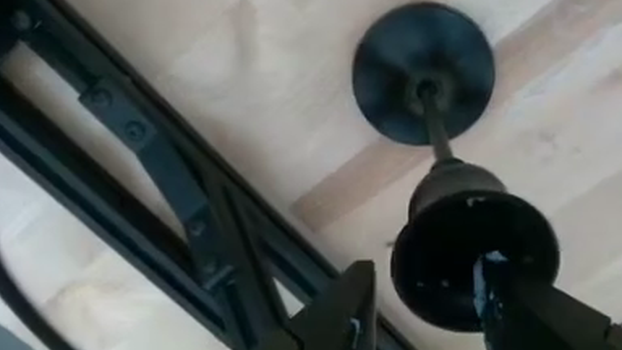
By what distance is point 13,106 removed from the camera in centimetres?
27.2

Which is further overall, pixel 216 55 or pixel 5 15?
pixel 216 55

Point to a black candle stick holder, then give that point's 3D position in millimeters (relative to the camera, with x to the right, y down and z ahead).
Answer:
(421,67), at (54, -52, 248)

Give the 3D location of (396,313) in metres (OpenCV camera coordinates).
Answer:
(0.053, 0.085, 0.318)

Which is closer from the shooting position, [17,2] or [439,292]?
[439,292]

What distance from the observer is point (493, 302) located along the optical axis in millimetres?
91

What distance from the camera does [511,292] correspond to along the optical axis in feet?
0.272

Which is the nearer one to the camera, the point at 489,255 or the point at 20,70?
the point at 489,255

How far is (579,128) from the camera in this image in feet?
0.842

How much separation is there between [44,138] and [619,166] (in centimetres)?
29.4

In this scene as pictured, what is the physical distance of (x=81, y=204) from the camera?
280 millimetres

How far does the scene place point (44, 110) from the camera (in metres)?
0.282

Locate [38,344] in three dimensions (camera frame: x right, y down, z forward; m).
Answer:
(-0.171, 0.108, 0.351)

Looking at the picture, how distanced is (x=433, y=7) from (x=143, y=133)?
149 mm

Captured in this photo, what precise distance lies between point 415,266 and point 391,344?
0.220 m

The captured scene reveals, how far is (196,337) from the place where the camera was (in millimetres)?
335

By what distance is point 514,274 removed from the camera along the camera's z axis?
0.299 feet

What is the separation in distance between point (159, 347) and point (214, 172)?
13.9cm
